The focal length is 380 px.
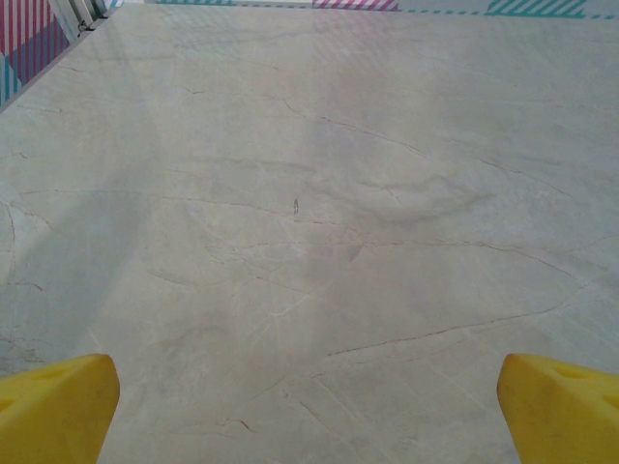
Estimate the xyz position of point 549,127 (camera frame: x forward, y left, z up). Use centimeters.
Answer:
(24.1, -15.7, 6.8)

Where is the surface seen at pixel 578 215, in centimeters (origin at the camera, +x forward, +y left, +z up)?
(19.4, -14.2, 0.9)

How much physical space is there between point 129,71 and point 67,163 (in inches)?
4.41

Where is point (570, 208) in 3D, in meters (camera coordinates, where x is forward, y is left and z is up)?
(0.197, -0.140, 0.013)

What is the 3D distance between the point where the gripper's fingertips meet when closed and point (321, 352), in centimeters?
6.1

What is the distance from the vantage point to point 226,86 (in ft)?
0.920

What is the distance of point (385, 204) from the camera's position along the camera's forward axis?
0.202m

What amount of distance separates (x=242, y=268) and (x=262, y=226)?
26 millimetres

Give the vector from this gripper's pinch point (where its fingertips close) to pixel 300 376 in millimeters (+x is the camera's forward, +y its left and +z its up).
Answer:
(54, 2, -20)

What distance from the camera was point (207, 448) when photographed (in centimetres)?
13.2

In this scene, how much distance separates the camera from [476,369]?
14.6 cm

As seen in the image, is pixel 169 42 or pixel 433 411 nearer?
pixel 433 411

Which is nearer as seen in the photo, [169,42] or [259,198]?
[259,198]

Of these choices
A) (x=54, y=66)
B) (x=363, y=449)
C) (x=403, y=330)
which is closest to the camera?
(x=363, y=449)

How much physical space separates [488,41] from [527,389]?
12.75 inches

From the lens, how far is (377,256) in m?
0.181

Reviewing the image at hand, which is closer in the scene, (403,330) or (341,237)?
(403,330)

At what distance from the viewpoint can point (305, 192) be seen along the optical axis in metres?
0.209

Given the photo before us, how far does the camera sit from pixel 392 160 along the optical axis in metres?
0.224

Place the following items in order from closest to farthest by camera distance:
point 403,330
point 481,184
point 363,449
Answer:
1. point 363,449
2. point 403,330
3. point 481,184

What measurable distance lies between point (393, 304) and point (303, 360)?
0.046 m

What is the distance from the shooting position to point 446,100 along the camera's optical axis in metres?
0.263

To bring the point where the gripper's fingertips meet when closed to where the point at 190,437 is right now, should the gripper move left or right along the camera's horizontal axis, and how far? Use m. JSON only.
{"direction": "left", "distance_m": 0.041}

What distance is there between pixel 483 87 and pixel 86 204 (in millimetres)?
272

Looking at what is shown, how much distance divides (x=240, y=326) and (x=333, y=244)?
0.059 meters

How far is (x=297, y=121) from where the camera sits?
0.822 feet

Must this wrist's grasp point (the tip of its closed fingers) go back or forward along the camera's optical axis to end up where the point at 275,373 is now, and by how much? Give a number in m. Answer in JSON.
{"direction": "forward", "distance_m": 0.055}
